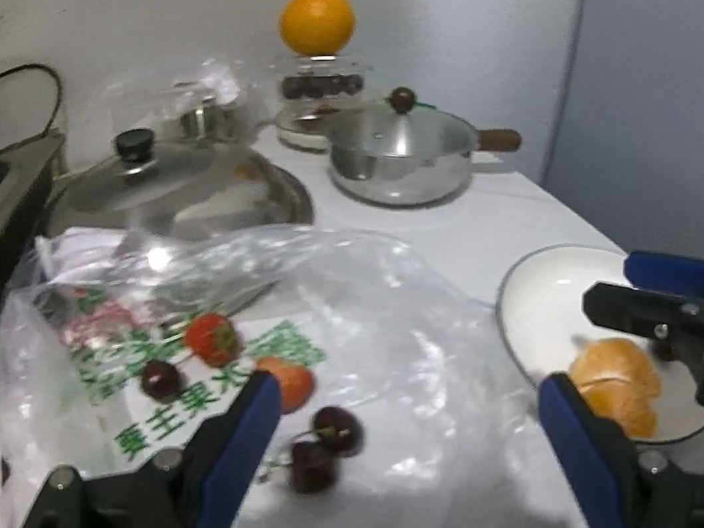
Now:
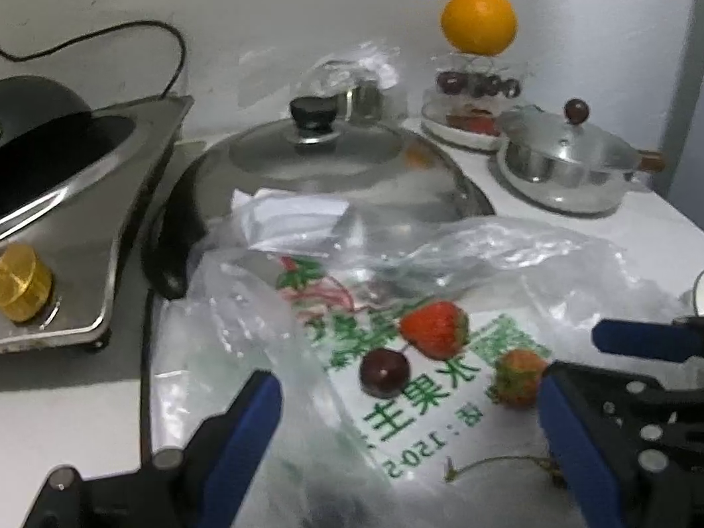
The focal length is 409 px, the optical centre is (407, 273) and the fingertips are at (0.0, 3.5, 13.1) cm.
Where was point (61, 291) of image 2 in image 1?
out of view
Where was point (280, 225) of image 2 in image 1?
[74, 259]
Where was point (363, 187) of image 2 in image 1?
[179, 210]
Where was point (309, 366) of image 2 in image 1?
[72, 384]
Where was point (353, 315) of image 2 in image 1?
[145, 331]
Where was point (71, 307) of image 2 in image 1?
out of view
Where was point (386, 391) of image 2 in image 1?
[162, 398]
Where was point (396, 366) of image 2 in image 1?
[163, 376]
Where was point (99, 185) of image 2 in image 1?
out of view
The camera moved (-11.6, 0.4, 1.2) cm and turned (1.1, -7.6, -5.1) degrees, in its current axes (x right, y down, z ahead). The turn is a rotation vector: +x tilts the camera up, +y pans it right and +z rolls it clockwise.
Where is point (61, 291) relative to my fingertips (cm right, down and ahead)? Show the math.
In image 1: out of view, so can't triangulate
Depth by eye: about 16.0 cm
Right of the camera: about -18.6 cm
Down from the camera: about 1.0 cm
Offset = (right, down, depth) - fingertips = (-18.6, 1.0, 16.0) - (0.0, 3.5, 13.1) = (-18.6, -2.5, 2.9) cm
Between the fingers? no
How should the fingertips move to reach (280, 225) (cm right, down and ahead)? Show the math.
In image 1: (74, 259)
Lens distortion: too large to triangulate
Depth by eye: about 21.0 cm
Right of the camera: about -6.8 cm
Down from the camera: about -2.6 cm
Offset = (right, down, depth) - fingertips = (-6.8, -2.6, 21.0) - (0.0, 3.5, 13.1) = (-6.8, -6.1, 7.9) cm
Between the fingers? no
